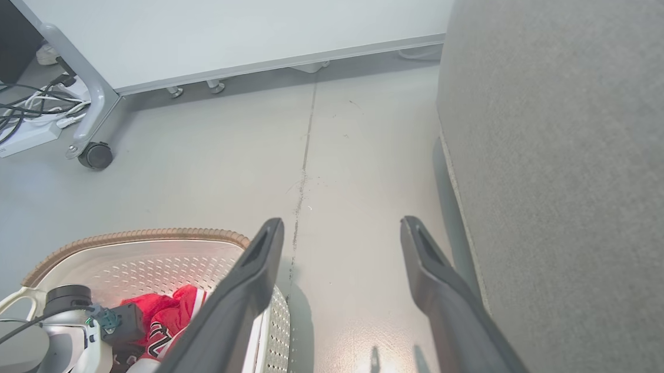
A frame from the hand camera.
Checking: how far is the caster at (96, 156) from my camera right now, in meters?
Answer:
0.601 meters
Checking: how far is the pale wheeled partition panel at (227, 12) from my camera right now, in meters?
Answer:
0.516 meters
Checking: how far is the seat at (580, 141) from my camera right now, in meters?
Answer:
0.124 meters
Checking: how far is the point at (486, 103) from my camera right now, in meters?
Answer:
0.207 meters
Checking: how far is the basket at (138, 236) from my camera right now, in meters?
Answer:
0.306 meters
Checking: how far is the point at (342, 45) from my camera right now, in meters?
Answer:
0.571 meters
